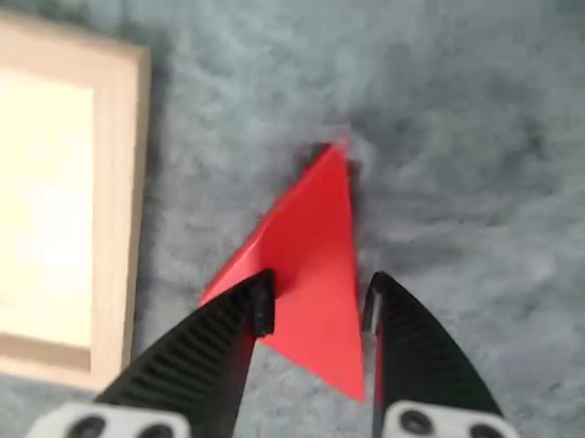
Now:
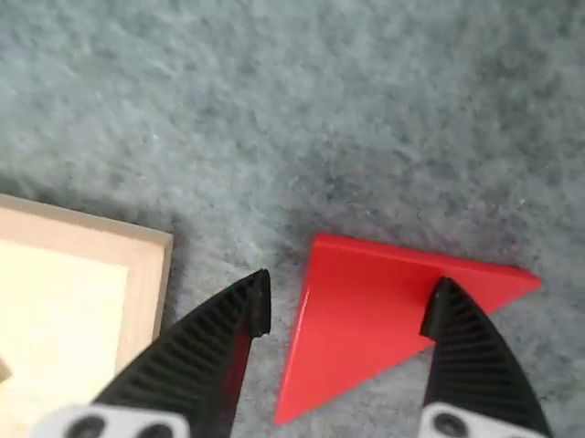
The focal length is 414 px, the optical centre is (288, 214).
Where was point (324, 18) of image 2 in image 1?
out of view
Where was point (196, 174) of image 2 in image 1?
out of view
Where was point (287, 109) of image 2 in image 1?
out of view
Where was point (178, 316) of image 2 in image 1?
[162, 155]
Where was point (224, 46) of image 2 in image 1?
out of view
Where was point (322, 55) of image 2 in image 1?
out of view
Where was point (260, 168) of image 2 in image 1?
out of view
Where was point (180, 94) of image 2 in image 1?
out of view
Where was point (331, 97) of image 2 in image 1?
out of view
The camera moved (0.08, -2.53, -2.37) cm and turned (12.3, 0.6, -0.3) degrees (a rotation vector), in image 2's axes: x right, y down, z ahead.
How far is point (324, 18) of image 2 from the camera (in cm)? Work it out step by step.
Same point in image 1: out of view, so can't triangulate
Estimated depth: about 10.3 cm
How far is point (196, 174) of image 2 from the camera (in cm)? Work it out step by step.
Same point in image 1: out of view, so can't triangulate
Estimated depth: about 11.8 cm
